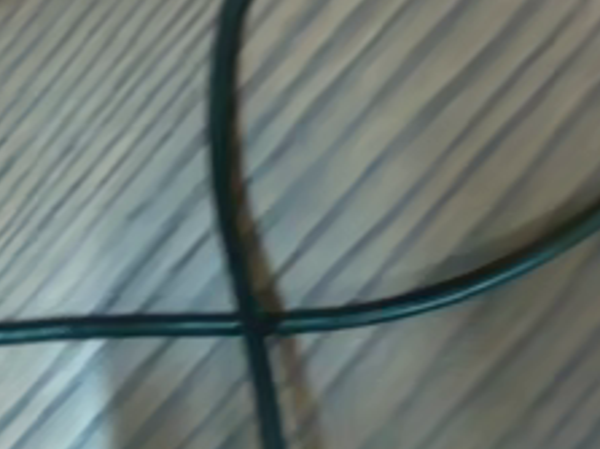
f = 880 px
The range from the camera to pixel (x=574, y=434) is 0.180 metres.
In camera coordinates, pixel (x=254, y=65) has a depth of 0.189 metres.
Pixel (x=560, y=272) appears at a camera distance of 0.182 metres.
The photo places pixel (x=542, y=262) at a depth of 0.182 metres.
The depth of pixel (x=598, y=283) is 0.182 metres.
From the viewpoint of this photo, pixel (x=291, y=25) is 0.189 metres away.
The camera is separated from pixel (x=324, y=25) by 0.188 metres.
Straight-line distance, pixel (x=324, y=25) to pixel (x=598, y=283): 0.077 metres.
